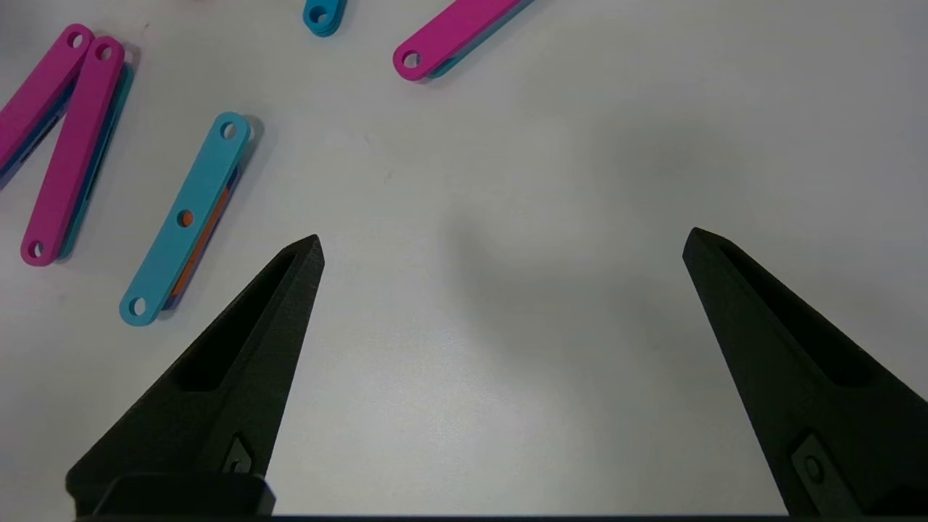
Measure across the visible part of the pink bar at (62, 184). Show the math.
Actual span ≈ 12.8 cm
Opposite edges: (35, 265), (112, 39)
Apparent span = √((112 - 35)² + (265 - 39)²) = 239 px
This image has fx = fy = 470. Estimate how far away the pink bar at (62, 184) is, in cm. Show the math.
Depth = focal length · actual span / apparent span = 470 · 12.8 / 239 = 25.2 cm
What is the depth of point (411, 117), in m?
0.239
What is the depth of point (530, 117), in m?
0.231
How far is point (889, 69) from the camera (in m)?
0.211
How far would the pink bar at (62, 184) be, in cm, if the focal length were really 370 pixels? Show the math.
Depth = focal length · actual span / apparent span = 370 · 12.8 / 239 = 19.8 cm
